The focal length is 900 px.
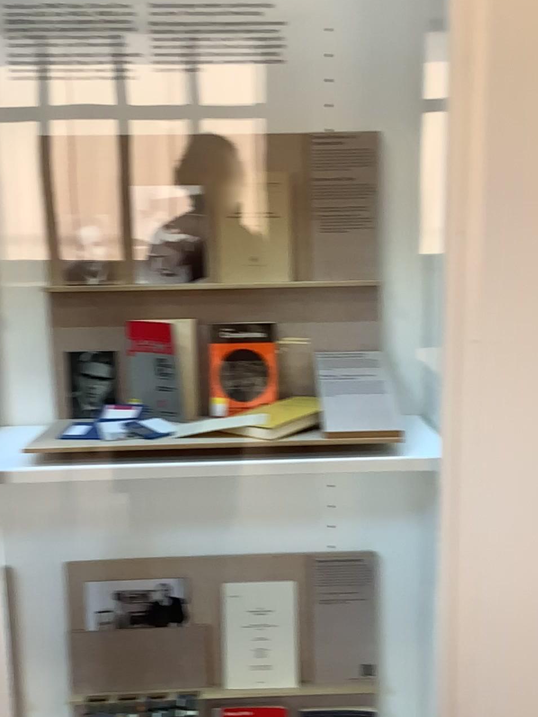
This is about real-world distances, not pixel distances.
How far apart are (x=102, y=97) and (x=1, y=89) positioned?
207mm

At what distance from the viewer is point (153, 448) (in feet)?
5.60

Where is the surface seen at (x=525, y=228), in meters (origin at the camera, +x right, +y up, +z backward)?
(0.46, 0.23, -1.59)

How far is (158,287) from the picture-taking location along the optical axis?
1.93 m

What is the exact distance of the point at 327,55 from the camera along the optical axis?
1.90 m

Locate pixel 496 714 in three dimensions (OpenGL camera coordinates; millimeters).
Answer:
(448, -704, -1751)

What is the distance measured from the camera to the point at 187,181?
6.29 ft

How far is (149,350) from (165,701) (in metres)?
0.82

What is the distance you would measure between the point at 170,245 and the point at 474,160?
62 cm

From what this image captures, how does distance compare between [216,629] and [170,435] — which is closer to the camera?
[170,435]

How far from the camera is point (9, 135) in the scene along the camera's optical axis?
6.22ft

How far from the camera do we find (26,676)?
209 centimetres

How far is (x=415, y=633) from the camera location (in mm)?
2097

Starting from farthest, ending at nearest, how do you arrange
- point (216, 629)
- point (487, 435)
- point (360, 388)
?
point (216, 629)
point (360, 388)
point (487, 435)

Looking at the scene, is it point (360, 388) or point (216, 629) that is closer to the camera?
point (360, 388)

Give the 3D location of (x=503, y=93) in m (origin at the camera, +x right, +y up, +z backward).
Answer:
(0.41, 0.46, -1.55)

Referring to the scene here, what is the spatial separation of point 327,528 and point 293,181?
79 cm

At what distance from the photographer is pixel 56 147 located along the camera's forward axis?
190 cm

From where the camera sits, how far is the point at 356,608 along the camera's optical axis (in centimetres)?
207

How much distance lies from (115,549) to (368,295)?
819 millimetres

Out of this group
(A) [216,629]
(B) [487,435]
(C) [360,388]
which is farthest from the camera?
(A) [216,629]

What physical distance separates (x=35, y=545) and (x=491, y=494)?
1.04 m
